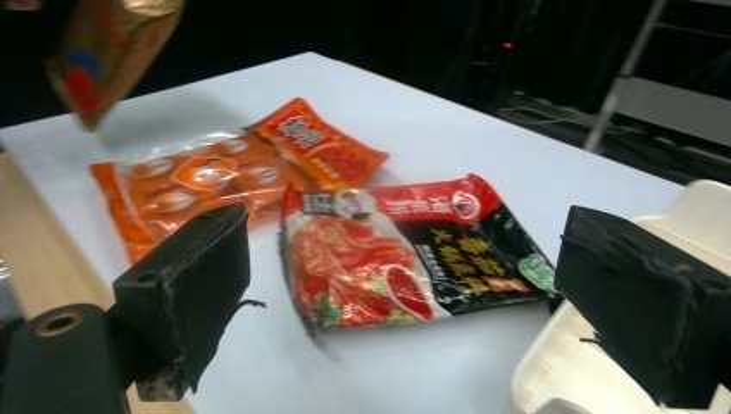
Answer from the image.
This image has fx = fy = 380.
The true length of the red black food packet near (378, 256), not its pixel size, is 19.4 cm.
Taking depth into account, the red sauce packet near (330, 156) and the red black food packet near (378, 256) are 16.7 cm apart.
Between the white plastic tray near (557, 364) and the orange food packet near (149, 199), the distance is 34.7 cm.
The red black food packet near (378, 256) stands 3.4 cm high.
